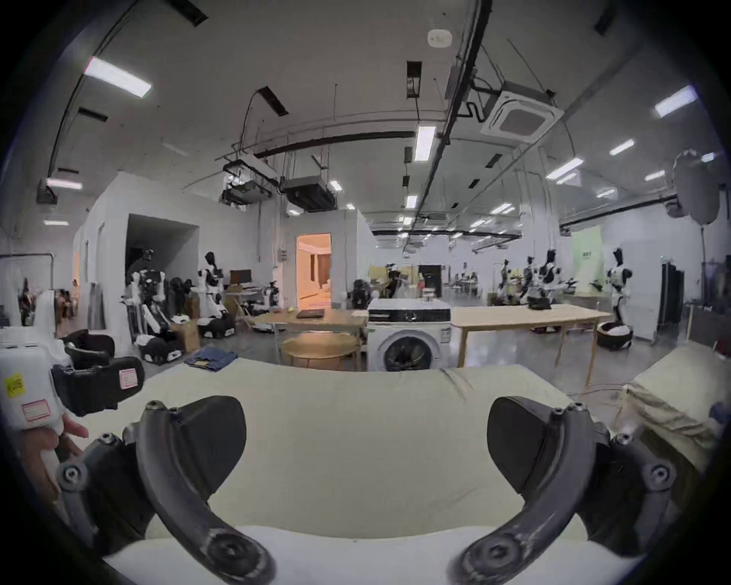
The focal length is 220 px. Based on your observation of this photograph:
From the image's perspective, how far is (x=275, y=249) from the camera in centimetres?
607.2

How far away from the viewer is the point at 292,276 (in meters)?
6.67

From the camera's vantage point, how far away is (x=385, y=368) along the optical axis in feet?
4.94

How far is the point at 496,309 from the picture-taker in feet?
6.09

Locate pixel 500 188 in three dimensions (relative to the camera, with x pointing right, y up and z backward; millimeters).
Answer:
(4880, 3754, -6245)

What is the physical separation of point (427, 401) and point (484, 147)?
294.52 inches

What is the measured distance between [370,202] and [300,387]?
8077 mm

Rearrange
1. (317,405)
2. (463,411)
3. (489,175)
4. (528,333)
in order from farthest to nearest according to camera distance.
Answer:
(489,175), (528,333), (317,405), (463,411)

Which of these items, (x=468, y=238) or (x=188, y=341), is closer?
(x=188, y=341)

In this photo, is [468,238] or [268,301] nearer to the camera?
[268,301]

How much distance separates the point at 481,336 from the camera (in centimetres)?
364.7

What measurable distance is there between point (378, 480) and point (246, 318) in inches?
186.70

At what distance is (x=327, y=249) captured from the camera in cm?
694.9

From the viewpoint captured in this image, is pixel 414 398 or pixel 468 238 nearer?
pixel 414 398

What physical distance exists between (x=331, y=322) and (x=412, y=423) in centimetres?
107.4

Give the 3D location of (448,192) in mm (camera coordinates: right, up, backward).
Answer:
(3355, 4050, -7786)

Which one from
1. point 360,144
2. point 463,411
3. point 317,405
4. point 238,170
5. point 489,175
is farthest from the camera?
point 489,175

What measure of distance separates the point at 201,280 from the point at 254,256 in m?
3.03

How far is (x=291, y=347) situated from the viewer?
6.191 ft

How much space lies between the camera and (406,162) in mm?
6559

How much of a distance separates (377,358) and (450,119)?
3.79m

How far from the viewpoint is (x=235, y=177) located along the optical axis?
14.885 feet

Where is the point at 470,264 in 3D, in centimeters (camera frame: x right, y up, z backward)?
(384.2, 105.4, -734.0)
